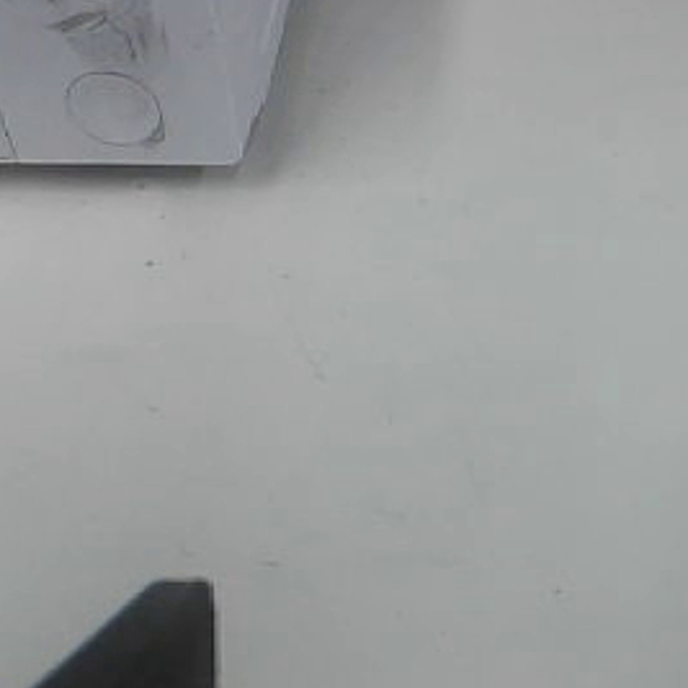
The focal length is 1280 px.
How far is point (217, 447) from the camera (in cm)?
44.8
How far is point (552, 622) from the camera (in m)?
0.40
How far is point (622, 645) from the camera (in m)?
0.39
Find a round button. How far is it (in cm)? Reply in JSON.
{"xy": [114, 106], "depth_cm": 50.8}
